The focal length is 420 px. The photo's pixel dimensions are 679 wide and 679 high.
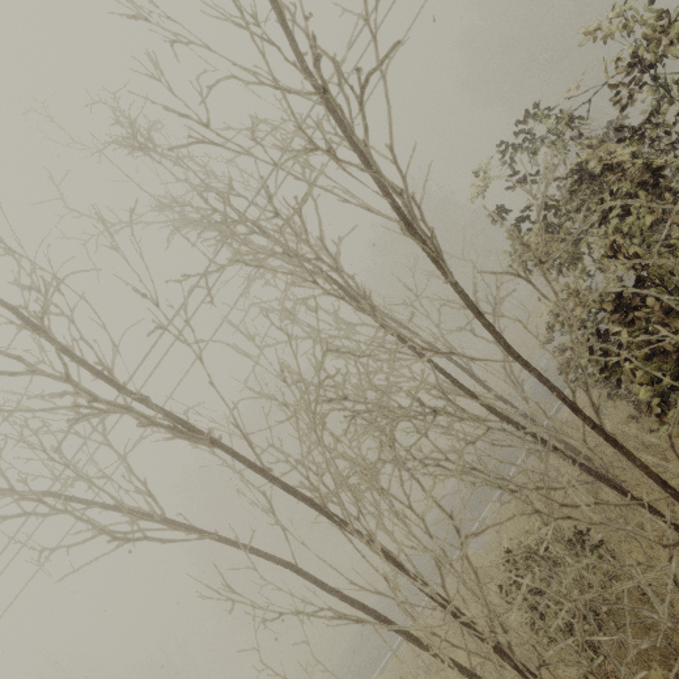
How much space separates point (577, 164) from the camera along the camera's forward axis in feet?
21.5

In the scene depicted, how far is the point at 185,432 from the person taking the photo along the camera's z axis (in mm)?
4732

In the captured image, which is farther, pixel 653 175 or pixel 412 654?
pixel 412 654

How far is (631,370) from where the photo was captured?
16.1ft

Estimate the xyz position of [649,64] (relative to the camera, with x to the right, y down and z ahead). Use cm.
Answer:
(332, -295, 430)

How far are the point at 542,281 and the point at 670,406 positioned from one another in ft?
86.7

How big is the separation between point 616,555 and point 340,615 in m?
5.68

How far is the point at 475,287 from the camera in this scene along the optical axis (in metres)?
9.94

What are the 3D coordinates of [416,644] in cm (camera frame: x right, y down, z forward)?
(94, 368, 538)

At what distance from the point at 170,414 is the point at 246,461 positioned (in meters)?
1.03

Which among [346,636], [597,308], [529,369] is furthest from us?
[346,636]

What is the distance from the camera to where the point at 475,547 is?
49.6 feet

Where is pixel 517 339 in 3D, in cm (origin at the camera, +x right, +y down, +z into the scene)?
(1286, -15, 3044)

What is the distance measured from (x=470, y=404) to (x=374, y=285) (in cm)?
1647

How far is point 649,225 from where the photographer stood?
4842 mm

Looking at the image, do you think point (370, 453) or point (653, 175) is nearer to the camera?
point (653, 175)

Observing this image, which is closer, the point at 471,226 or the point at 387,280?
the point at 471,226

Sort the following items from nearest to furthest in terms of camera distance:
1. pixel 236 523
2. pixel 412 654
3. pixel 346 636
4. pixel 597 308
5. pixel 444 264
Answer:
pixel 444 264 → pixel 597 308 → pixel 412 654 → pixel 346 636 → pixel 236 523
